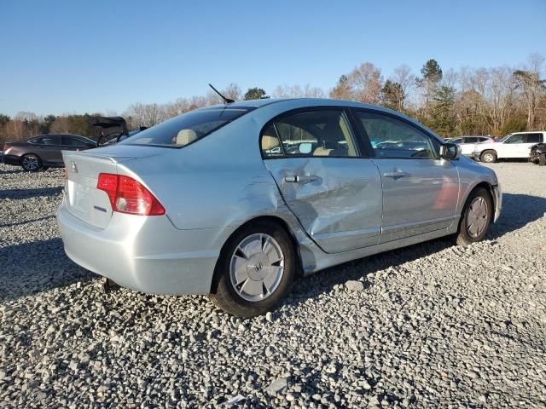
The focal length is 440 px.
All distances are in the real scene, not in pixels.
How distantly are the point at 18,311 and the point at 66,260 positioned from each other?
1.28m

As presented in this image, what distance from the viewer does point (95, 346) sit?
268cm

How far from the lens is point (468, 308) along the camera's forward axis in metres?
3.23

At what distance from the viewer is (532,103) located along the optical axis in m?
50.2

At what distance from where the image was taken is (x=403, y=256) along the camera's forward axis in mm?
4625

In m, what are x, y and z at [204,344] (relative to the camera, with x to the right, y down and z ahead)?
(-0.43, 0.87, 2.70)

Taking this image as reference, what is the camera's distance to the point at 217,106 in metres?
3.83

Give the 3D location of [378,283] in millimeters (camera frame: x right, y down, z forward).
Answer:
(898, 673, 3713)

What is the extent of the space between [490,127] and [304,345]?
54235 mm

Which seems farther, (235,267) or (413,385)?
(235,267)

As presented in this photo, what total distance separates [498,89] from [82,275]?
61.7 metres

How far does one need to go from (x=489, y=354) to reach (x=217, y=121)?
2.37 metres

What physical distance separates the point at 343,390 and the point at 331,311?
3.18 feet

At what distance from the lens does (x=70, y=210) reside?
3.22m

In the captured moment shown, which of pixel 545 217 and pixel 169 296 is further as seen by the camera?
pixel 545 217

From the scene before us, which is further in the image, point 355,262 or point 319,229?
point 355,262

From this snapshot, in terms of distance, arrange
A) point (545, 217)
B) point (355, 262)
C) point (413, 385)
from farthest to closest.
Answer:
1. point (545, 217)
2. point (355, 262)
3. point (413, 385)

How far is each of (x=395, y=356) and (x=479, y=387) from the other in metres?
0.47

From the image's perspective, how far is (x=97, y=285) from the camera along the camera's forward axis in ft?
11.8

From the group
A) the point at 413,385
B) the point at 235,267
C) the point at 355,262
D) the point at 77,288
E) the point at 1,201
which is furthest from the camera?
the point at 1,201

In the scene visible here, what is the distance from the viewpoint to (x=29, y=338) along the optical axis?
9.15ft

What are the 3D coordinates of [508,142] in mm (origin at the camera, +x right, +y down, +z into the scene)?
(12971, -3413, 24031)

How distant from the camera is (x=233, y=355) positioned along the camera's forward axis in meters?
2.58
